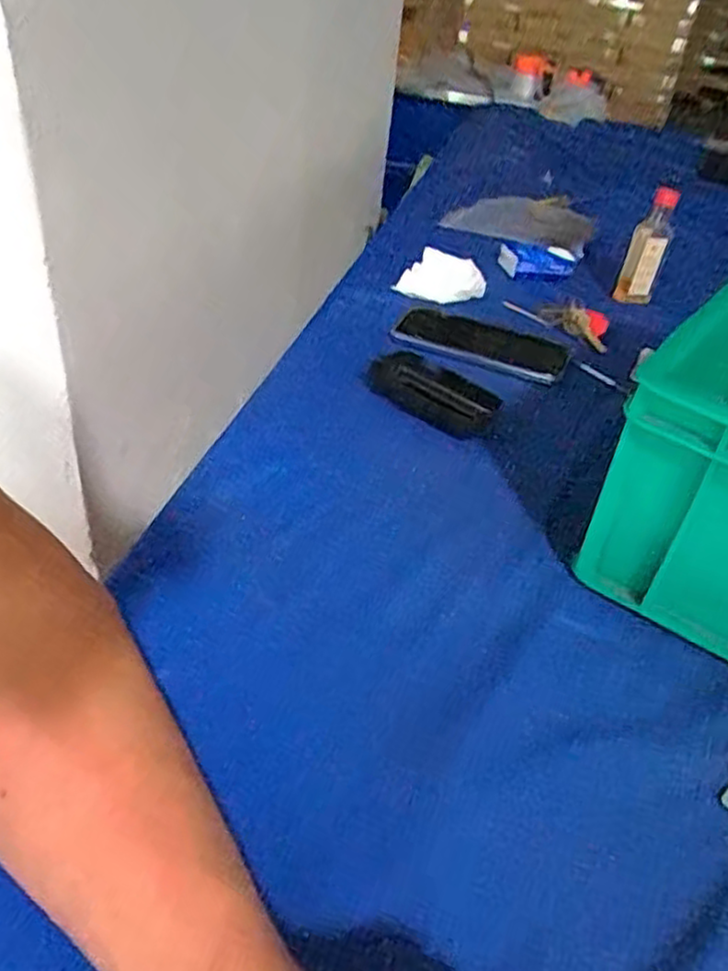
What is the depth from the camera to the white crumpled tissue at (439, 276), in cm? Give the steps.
Edge pixels: (404, 270), (484, 294)
Physical size across the view: about 8.9 cm
Size in pixels = sqrt((484 - 404)^2 + (294 - 270)^2) = 84 px
Focal length: about 730 px
Depth = focal length * physical size / size in pixels = 730 * 8.9 / 84 = 77.3 cm
